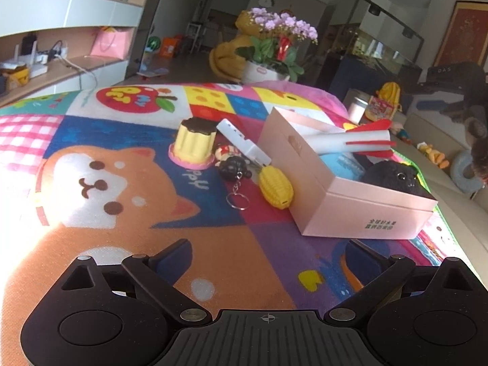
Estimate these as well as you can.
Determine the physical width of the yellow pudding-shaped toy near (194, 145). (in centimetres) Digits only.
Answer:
4
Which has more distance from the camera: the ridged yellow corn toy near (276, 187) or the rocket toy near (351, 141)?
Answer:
rocket toy
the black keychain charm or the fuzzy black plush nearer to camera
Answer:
black keychain charm
